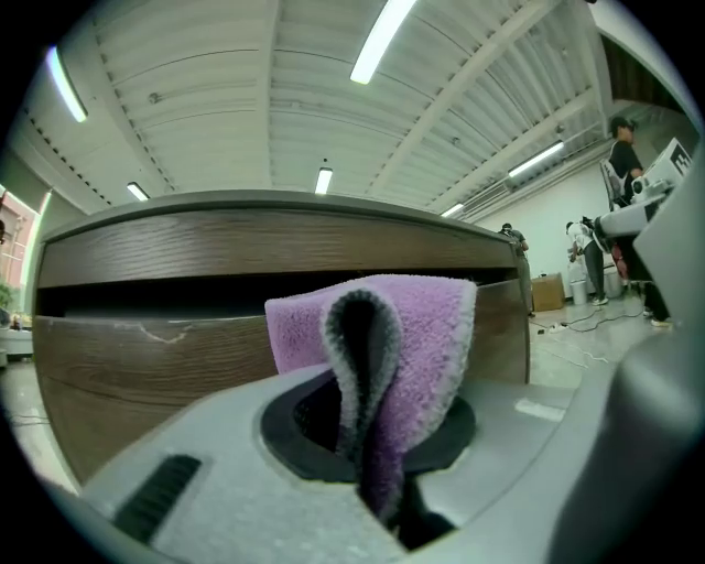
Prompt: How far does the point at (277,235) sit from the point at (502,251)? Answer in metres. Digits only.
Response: 0.36

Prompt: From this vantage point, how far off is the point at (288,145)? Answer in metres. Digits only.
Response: 1.90

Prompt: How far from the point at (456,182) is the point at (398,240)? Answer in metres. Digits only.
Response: 4.12

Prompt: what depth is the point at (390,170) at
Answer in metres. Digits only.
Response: 2.49

